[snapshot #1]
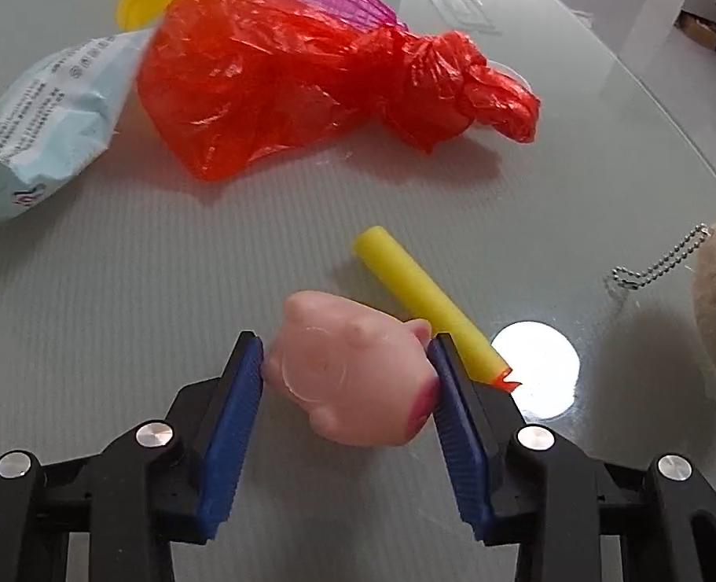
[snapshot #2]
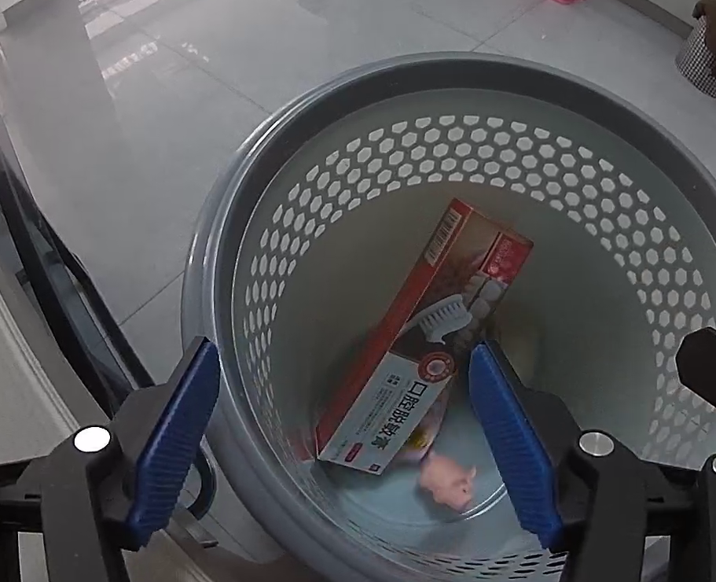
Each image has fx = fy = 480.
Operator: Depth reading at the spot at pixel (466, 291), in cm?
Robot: 30.5 centimeters, roughly.
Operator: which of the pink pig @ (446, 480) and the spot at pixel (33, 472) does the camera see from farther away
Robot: the pink pig @ (446, 480)
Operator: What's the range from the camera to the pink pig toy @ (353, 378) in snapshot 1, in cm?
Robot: 10.7 centimeters from the camera.
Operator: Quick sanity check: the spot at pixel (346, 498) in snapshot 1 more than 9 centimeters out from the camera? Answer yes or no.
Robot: Yes.
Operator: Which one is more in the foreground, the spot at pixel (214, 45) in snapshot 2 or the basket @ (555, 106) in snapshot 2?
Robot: The basket @ (555, 106) in snapshot 2 sits closer.
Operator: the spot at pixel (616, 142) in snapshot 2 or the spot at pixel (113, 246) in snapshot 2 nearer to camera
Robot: The spot at pixel (616, 142) in snapshot 2 is in front.
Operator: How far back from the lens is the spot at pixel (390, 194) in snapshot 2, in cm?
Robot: Depth: 29.1 centimeters.
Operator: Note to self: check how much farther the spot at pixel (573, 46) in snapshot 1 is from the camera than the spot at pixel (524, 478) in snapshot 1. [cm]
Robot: The spot at pixel (573, 46) in snapshot 1 is farther by 22.0 centimeters.
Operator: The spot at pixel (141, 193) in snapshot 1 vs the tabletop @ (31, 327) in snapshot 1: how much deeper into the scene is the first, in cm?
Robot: About 3.5 centimeters.
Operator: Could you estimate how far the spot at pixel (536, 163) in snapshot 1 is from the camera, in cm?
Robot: The camera is 21.4 centimeters from the spot at pixel (536, 163) in snapshot 1.
